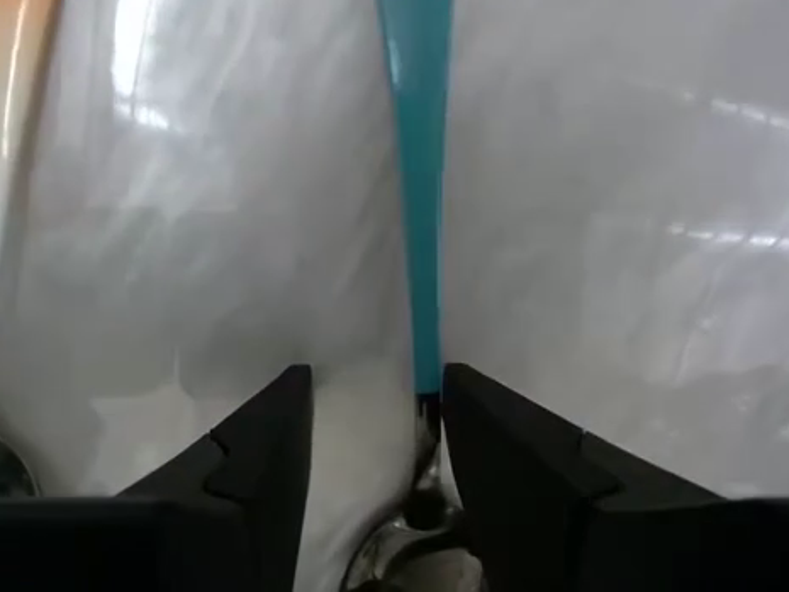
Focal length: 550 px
To be in line with the teal handle at pixel 414,89, the fingertips should slide 5 millimeters to the right.
In the camera picture, the jaws need to travel toward the teal handle at pixel 414,89 by going up.
